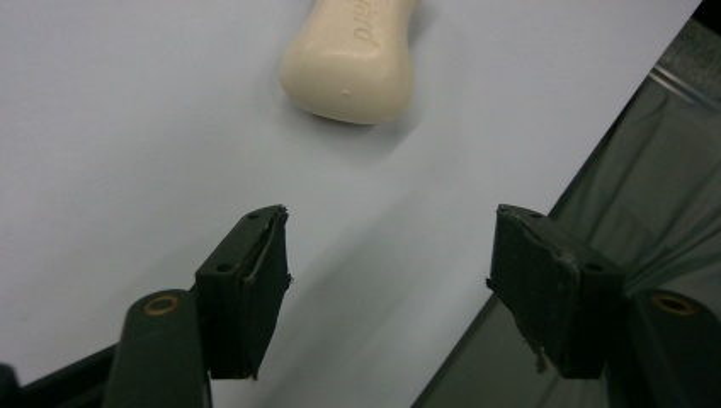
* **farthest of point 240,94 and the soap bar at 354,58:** point 240,94
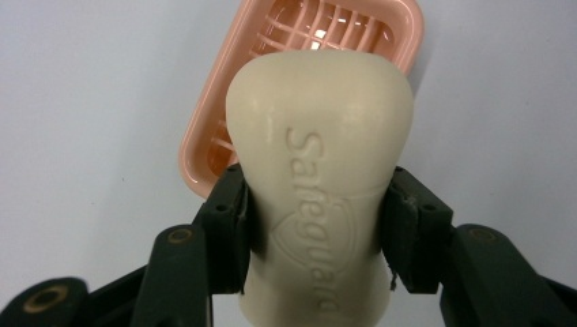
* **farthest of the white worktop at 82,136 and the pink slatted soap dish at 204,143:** the white worktop
